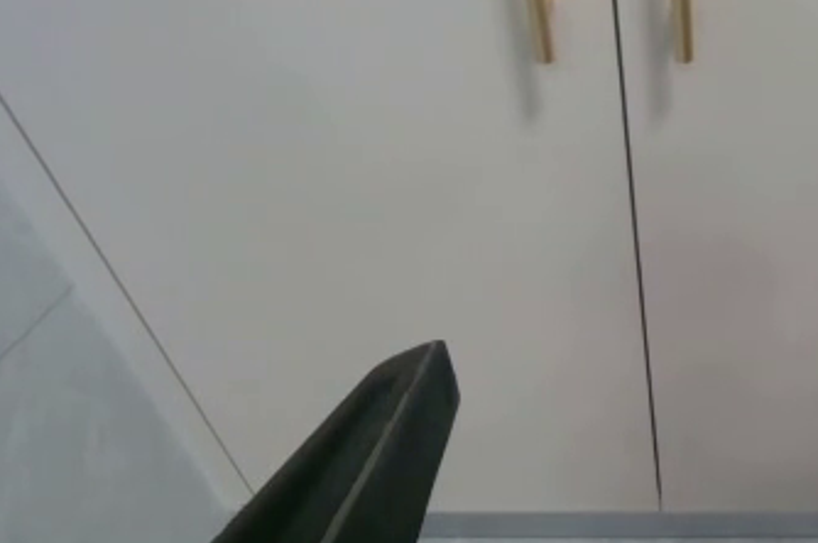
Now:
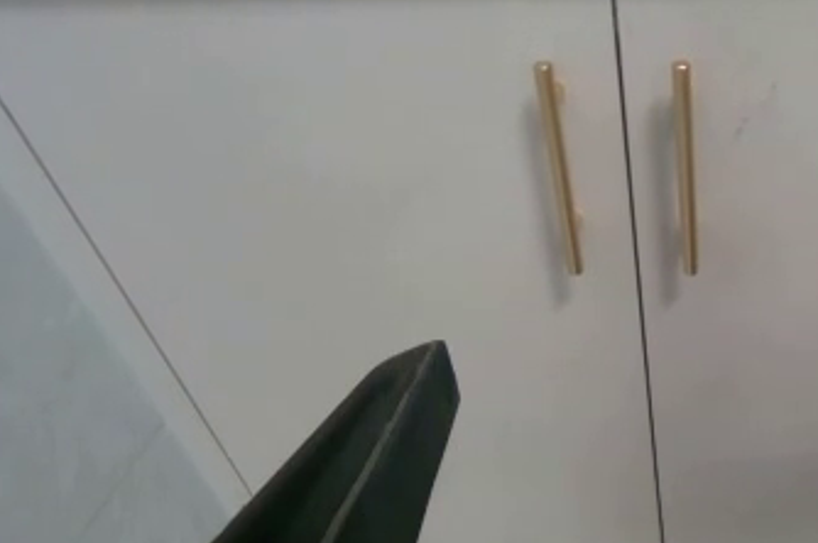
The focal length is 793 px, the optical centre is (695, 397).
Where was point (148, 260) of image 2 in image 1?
[33, 61]
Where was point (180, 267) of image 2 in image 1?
[73, 72]
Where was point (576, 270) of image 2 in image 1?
[547, 63]
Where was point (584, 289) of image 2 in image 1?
[556, 94]
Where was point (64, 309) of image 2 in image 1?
out of view
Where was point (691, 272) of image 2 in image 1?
[685, 61]
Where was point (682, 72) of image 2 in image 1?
out of view
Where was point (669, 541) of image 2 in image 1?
[662, 444]
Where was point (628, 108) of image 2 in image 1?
out of view
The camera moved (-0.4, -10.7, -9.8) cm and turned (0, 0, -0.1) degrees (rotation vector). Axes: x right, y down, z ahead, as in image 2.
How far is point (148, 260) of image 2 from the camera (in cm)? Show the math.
Match in image 1: (33, 61)
Lens distortion: too large to triangulate
Depth by eye ≈ 58.0 cm
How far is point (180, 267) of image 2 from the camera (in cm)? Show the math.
Match in image 1: (73, 72)
Lens distortion: too large to triangulate
Depth by eye ≈ 58.5 cm
